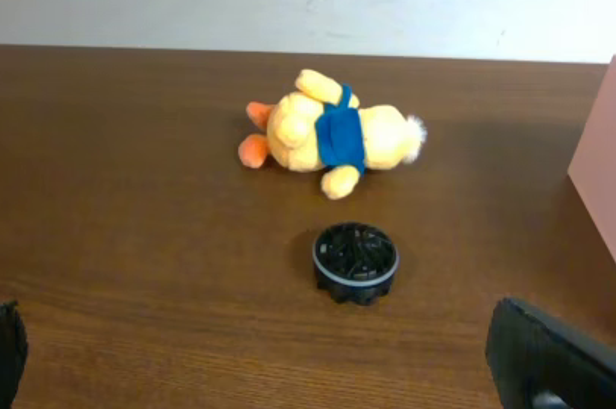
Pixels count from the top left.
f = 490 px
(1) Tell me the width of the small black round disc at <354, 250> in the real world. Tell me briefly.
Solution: Close to 2.0 inches.
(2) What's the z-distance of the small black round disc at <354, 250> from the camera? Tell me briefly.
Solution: Depth: 12.1 inches.
